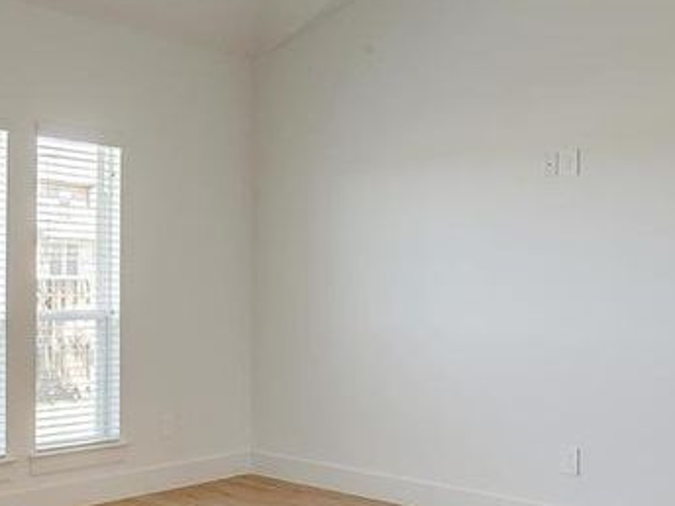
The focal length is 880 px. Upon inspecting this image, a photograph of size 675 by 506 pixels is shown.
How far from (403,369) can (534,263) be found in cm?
101

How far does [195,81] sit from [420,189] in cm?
166

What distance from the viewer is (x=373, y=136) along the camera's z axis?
567 cm

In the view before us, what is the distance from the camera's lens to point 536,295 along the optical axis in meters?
5.02

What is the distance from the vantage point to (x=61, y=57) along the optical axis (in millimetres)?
4964

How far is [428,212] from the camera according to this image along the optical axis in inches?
213

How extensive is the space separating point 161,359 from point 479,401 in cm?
193

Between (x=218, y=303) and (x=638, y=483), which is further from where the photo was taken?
(x=218, y=303)

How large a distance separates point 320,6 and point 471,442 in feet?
9.07

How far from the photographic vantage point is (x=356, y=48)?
5733 millimetres

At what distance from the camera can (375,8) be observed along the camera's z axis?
5636mm

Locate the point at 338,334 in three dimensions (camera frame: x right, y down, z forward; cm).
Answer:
(-2, 53, 575)

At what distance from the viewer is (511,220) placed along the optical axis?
512 centimetres

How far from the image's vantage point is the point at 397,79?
5565mm

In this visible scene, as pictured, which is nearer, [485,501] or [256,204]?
[485,501]

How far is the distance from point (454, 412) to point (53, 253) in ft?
8.14

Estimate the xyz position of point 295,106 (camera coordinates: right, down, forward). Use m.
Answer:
(-0.31, -0.98, 6.04)

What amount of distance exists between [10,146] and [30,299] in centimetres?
86

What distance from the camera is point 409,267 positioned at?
5482 millimetres

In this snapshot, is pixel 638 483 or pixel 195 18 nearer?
pixel 638 483

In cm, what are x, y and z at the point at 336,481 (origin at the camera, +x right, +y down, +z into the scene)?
(-3, 146, 568)
